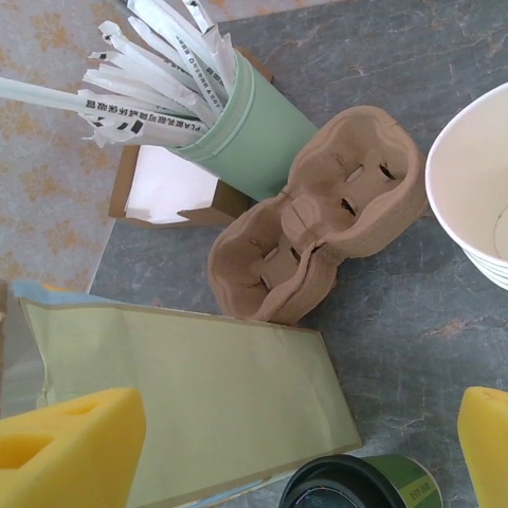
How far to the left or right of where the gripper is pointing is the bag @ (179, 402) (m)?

0.065 meters left

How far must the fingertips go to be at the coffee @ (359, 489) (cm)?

17.0 centimeters

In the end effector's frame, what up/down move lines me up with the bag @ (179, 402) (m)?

0.098 meters down

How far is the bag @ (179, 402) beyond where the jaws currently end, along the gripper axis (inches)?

3.7 inches

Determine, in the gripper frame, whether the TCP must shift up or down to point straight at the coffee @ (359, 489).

down

